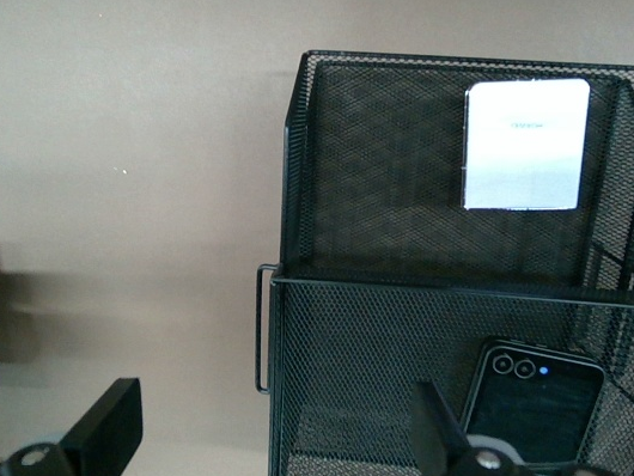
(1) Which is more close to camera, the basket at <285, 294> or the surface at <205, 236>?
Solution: the basket at <285, 294>
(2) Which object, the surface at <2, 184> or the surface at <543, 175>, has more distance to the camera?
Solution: the surface at <2, 184>
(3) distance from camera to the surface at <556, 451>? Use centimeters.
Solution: ~28.8 cm
